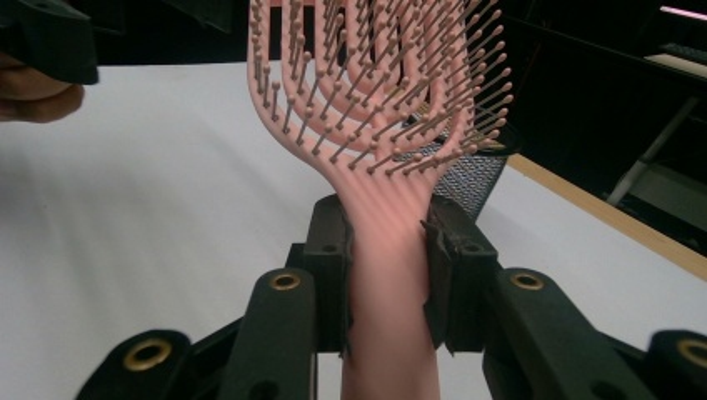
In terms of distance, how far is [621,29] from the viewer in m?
1.26

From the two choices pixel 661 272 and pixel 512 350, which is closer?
pixel 512 350

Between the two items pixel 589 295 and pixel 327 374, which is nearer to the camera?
pixel 327 374

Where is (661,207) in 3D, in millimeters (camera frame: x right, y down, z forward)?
(1206, 30, 1407)

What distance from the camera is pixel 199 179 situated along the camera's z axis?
305 millimetres

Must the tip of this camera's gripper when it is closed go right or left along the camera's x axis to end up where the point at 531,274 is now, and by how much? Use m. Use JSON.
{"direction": "right", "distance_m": 0.027}

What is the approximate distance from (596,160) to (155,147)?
1.70 m

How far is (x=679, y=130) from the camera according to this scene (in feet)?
4.26

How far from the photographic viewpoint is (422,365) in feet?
0.28

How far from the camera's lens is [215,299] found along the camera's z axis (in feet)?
0.71

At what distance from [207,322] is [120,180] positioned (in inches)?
6.06

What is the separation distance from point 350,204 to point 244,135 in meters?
0.32

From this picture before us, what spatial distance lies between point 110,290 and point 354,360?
186 millimetres

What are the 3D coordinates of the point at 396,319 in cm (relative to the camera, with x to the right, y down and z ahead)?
(1.0, 2.8, 8.5)

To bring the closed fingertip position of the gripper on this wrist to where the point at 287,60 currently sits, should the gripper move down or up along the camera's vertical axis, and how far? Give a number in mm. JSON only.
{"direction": "up", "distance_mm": 40}

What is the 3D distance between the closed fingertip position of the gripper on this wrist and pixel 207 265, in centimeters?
16.5

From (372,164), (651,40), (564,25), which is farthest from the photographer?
(564,25)

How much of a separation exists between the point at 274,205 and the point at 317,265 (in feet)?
0.76

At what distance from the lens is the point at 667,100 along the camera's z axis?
4.207 ft

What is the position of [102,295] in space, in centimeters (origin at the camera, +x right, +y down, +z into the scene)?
(-14.2, 5.5, 20.4)

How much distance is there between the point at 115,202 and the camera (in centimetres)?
26.4

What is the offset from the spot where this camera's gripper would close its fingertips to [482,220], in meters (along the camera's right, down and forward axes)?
(0.113, 0.013, 0.229)

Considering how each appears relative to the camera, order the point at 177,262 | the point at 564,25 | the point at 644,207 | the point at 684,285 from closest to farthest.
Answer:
1. the point at 177,262
2. the point at 684,285
3. the point at 564,25
4. the point at 644,207

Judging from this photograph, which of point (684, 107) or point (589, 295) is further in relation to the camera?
point (684, 107)

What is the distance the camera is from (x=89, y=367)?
0.17 meters

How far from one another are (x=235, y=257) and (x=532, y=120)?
1759mm

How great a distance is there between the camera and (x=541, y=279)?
7.1 cm
